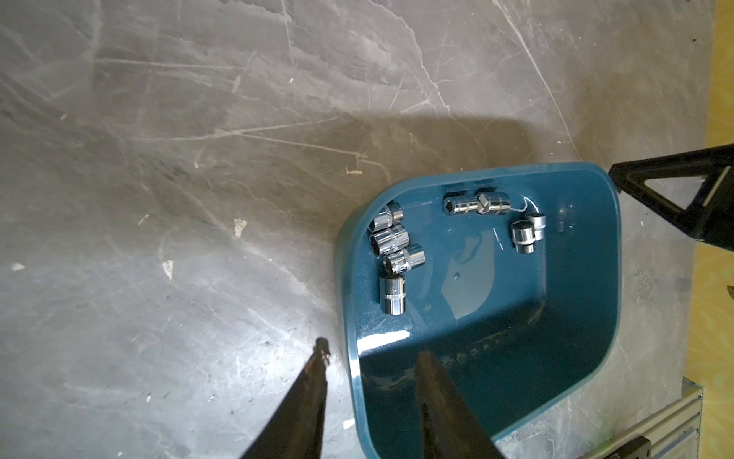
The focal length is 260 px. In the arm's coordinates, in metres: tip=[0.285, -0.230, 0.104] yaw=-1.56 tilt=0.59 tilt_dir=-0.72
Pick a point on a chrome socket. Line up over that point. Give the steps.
Chrome socket: pixel (409, 257)
Where the gripper would land: (314, 294)
Offset right in the picture ≈ 0.067 m
Offset up in the picture ≈ 0.023 m
Picture right, in the arm's axes = (cos(yaw), sin(yaw)) = (cos(-1.56), sin(-1.56)) = (0.011, -1.000)
Picture up, in the arm's axes = (-sin(yaw), cos(yaw)) = (1.000, 0.011)
Move = offset right × picture right + offset up × picture up = 0.067 × (0.011, -1.000) + 0.023 × (1.000, 0.011) = (0.024, -0.067) m
Target = tip + move = (0.285, -0.230) + (0.024, -0.067) = (0.309, -0.297) m
Length of the move = √(0.024² + (-0.067)²) = 0.071 m
Already lined up (within 0.02 m)? 0.071 ≥ 0.02, so no
